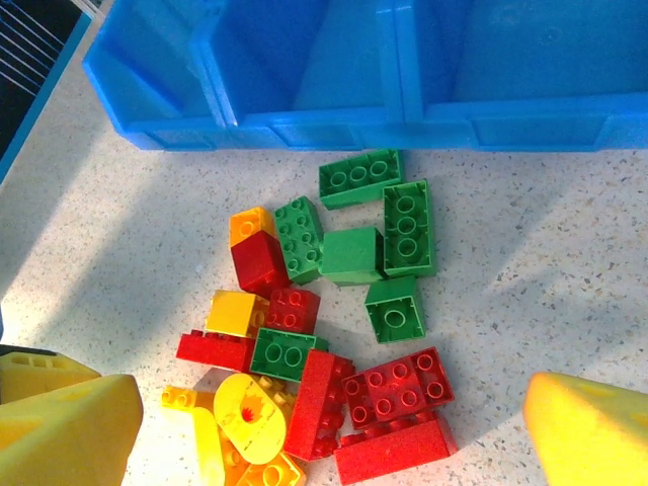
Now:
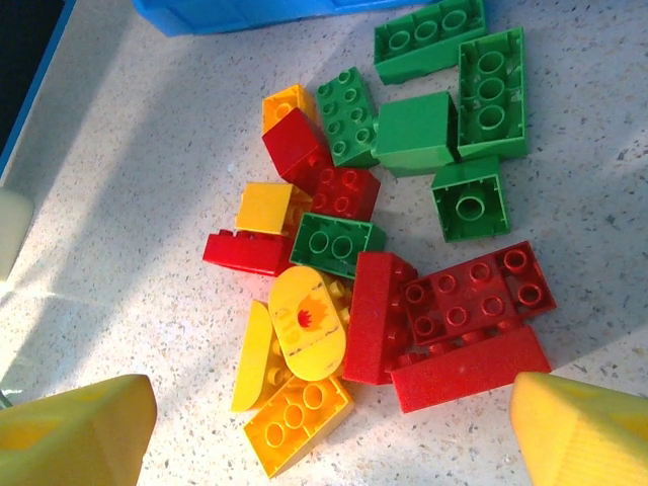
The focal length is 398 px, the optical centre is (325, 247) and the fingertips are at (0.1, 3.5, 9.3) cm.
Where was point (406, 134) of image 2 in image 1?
[345, 259]
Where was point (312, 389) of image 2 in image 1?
[270, 470]
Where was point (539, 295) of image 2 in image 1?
[441, 390]
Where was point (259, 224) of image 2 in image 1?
[227, 327]
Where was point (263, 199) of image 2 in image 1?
[230, 306]
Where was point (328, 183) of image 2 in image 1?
[279, 301]
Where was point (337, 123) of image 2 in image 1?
[291, 242]
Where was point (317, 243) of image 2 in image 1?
[272, 353]
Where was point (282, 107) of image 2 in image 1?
[246, 225]
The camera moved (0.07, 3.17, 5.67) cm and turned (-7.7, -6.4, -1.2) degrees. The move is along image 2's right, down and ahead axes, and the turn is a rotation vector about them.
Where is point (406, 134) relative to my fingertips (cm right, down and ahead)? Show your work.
In image 1: (345, 259)
Lens distortion: small
Corrected for the turn = (345, 259) rotated by (7.7, 6.4, 1.2) degrees = (391, 206)
Parallax in y = 206 - 134 = 72 px
Pixels from centre = 206 - 247 = -41 px
Depth = (focal length * move down - pixels from centre * move ahead) / parallax = (398 * 3.17 - (-41) * 5.67) / 72 = (1261.66 - (-232.47)) / 72 = 1494.13 / 72 = 20.8 cm
Right of the camera = (x - centre x) * depth / focal length = (406 - 325) * 20.8 / 398 = 4.2 cm
Down from the camera = (y - centre y) * depth / focal length = (134 - 247) * 20.8 / 398 = -5.9 cm
Offset = (right, down, depth) - fingertips = (4.2, -5.9, 20.8) - (0.1, 3.5, 9.3) = (4.1, -9.4, 11.5) cm
Would the fingertips close on that exact spot? no
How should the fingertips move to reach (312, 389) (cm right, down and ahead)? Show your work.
In image 1: (270, 470)
Lens distortion: small, but the parallax is too slight for a reliable depth
Estimated depth ≈ 21.0 cm
Right of the camera = (x - centre x) * depth / focal length = (312 - 325) * 21.0 / 398 = -0.7 cm
Down from the camera = (y - centre y) * depth / focal length = (389 - 247) * 21.0 / 398 = 7.5 cm
Offset = (right, down, depth) - fingertips = (-0.7, 7.5, 21.0) - (0.1, 3.5, 9.3) = (-0.8, 4.0, 11.7) cm
Would the fingertips close on that exact spot? no
